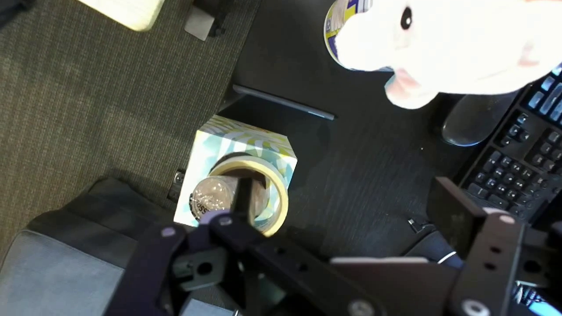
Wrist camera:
(1) How far from the camera would you say the box at (198,153) is? Reply in plain English.
Solution: The box at (198,153) has a depth from the camera of 34.3 centimeters.
(2) How far does the camera sit from point (318,65)? Reply in plain English.
Solution: Point (318,65) lies at roughly 45.7 centimeters from the camera.
(3) Given 170 centimeters, is point (178,157) nearer the camera than that?
Solution: Yes.
(4) Work out how far the doll at (456,44) is from the camera's viewpoint. Reply in plain English.
Solution: The distance from the camera to the doll at (456,44) comes out to 17.9 centimeters.
(5) What depth does the camera see point (249,234) at? Reply in plain English.
Solution: Point (249,234) is at a depth of 10.7 centimeters.
(6) What's the straight distance from the dark pen at (286,102) over to the box at (198,153)? Reply in plain English.
Solution: Between the dark pen at (286,102) and the box at (198,153), the distance is 17.0 centimeters.
